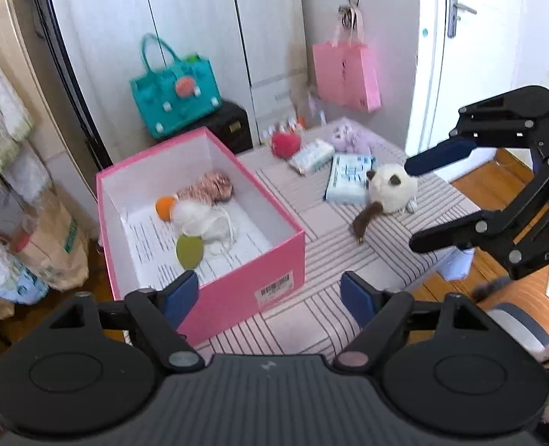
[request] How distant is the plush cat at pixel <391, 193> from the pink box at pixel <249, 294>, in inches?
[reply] approximately 10.0in
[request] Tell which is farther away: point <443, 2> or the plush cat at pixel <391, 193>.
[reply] point <443, 2>
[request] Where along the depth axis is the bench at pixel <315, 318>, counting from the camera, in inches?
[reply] approximately 13.2in
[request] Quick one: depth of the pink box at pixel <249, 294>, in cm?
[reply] approximately 30.3cm
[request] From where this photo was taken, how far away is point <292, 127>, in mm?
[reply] approximately 1452mm
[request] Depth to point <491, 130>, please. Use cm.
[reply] approximately 14.8cm
